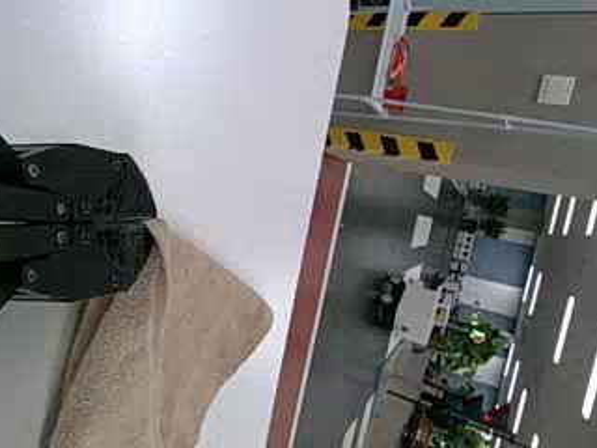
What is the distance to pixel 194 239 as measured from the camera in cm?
38.3

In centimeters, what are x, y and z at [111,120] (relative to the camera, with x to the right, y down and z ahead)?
(-13.2, -7.3, 28.1)

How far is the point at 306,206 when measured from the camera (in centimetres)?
56.1

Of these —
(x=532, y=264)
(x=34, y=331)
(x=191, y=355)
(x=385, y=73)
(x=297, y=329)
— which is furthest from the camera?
(x=532, y=264)

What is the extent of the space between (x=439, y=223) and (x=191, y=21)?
9.74 meters

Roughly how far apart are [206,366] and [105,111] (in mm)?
261

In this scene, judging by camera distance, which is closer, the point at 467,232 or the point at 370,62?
the point at 370,62

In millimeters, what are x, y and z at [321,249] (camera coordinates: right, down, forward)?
(169, 183, 2957)

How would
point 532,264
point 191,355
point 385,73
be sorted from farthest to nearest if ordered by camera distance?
point 532,264, point 385,73, point 191,355

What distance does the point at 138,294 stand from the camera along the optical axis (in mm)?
296

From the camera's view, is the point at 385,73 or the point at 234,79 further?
the point at 385,73

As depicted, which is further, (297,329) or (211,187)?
(297,329)

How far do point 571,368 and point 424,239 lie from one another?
3054 millimetres

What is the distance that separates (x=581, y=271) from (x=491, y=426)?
11.094 ft

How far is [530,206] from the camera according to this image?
13373mm

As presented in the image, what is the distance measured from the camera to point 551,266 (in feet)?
32.80

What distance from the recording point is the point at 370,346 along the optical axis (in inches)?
212.64

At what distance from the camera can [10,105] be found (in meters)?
0.22

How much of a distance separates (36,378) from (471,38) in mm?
2150

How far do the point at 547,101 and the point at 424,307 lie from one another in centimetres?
359.0

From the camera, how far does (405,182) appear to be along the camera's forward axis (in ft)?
17.08

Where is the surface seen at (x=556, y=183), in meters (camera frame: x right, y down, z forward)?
(1.265, -0.197, 1.987)

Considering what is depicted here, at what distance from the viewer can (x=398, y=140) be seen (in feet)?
6.67
